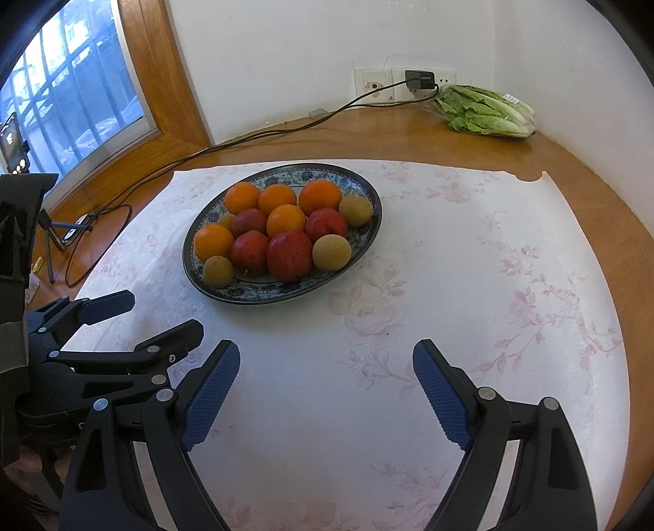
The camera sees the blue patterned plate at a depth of 17 cm.
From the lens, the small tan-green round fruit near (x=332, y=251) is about 15 cm away.
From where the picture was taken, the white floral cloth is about 12 cm away.
